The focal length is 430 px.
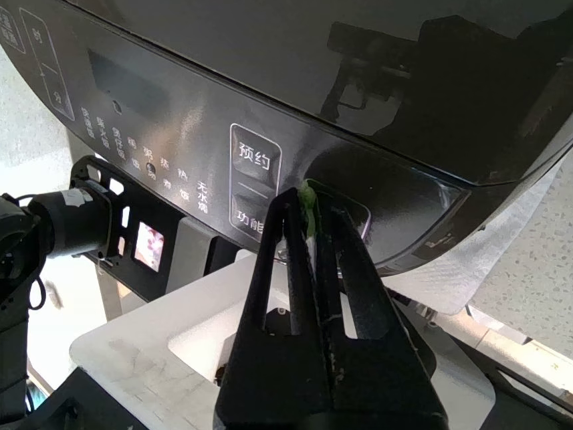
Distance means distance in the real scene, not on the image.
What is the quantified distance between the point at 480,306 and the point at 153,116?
29.6cm

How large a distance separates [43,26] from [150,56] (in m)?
0.065

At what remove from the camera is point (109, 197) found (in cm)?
56.0

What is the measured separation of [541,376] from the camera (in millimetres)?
343

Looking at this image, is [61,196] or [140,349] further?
[61,196]

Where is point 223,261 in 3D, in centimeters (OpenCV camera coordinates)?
(-7.2, 5.3, 48.5)

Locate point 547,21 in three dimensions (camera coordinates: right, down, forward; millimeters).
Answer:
(45, -33, 76)

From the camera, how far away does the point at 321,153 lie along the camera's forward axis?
0.115 metres

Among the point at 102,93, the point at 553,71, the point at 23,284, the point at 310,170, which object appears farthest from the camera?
the point at 23,284

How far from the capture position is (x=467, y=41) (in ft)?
0.273

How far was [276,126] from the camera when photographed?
0.119 metres

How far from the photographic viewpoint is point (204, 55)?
122mm

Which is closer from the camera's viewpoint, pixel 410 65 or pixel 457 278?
pixel 410 65

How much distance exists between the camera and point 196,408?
9.61 inches

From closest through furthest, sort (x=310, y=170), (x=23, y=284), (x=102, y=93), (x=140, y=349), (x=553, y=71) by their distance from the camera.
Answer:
(x=553, y=71)
(x=310, y=170)
(x=102, y=93)
(x=140, y=349)
(x=23, y=284)

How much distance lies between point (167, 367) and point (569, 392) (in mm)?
302

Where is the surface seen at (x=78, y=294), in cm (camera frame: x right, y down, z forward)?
(-43.3, 16.5, 87.4)

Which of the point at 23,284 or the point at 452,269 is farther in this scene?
the point at 23,284

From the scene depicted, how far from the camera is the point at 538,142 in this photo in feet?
0.290

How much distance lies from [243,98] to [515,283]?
0.276m

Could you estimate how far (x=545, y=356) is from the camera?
0.331m

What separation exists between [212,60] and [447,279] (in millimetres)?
276
